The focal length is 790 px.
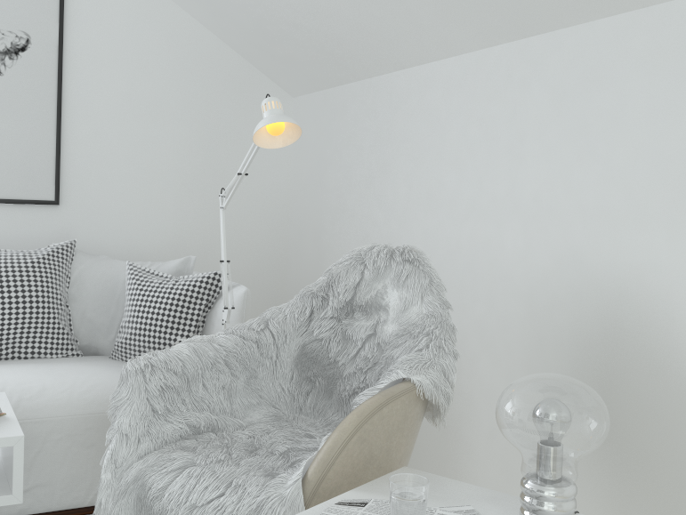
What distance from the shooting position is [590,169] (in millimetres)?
2277

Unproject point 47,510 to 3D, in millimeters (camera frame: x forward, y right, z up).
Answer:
(2528, -952, -817)

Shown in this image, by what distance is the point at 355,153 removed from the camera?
11.3 feet

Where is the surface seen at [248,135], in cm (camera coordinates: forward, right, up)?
(391, -47, 61)

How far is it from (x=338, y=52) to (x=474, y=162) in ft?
2.91

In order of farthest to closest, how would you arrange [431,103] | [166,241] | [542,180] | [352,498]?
[166,241], [431,103], [542,180], [352,498]

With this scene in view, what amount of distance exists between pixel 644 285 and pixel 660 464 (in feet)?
1.51

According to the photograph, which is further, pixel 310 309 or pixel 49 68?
pixel 49 68

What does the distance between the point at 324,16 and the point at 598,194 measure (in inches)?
53.4

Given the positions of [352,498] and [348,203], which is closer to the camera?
[352,498]

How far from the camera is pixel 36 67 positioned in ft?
11.1

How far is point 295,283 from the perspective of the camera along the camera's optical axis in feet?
13.1

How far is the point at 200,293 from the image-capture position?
2.91 metres

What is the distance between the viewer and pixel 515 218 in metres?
2.55

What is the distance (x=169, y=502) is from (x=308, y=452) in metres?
0.33

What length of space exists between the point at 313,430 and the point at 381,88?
166cm

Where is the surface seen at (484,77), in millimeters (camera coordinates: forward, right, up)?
(2683, 479, 610)

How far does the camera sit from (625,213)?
217cm

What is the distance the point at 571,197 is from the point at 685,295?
465mm

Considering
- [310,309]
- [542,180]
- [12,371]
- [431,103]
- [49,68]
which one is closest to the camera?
[310,309]

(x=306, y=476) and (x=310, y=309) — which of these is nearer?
(x=306, y=476)

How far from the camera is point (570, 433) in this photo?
1.27 m

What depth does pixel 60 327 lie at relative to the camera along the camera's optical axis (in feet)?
9.73
